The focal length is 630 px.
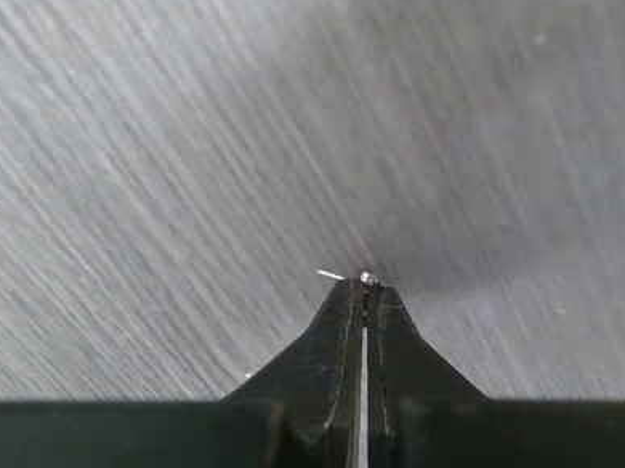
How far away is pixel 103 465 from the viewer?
3.4 cm

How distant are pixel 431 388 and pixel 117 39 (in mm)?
93

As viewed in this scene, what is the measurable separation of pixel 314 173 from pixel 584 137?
6.0cm

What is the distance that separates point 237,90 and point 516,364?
101 mm

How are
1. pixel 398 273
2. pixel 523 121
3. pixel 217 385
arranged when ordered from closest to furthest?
1. pixel 523 121
2. pixel 398 273
3. pixel 217 385

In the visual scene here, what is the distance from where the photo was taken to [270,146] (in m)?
0.139

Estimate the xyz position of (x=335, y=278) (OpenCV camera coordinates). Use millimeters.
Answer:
(6, 11, 155)

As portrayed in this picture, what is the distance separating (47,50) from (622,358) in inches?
6.18

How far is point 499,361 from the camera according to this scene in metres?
0.165

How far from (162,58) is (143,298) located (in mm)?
62

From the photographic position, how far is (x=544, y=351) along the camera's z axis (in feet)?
0.533

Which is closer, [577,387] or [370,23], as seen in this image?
[370,23]

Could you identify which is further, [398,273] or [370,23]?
[398,273]

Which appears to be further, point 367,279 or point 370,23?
point 367,279

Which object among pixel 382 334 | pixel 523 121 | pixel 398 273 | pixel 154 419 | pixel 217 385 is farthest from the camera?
pixel 217 385

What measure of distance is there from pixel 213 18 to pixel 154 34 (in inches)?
0.49

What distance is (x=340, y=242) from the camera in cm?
15.0

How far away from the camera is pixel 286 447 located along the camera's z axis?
0.136 feet

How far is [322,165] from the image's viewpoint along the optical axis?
140 millimetres

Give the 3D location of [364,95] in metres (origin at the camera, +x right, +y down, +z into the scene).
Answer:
(0.011, -0.029, 0.131)

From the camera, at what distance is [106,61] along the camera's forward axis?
0.433 feet

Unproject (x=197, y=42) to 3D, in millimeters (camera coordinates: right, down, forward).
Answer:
(-23, -39, 128)

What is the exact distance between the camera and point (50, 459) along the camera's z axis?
1.35 inches
